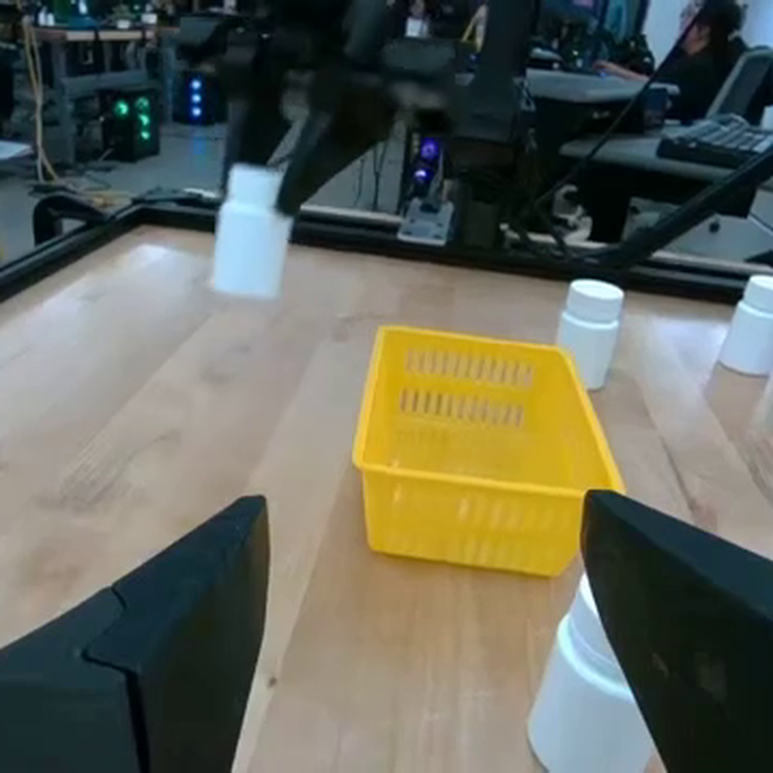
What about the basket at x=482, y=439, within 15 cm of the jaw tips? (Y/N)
N.
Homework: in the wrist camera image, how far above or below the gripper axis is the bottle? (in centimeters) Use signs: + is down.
+10.5
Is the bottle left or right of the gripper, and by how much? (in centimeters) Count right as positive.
+6.2
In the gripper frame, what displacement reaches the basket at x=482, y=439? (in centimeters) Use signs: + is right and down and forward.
[+6.5, +11.6, +29.3]
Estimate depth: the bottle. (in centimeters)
21.6
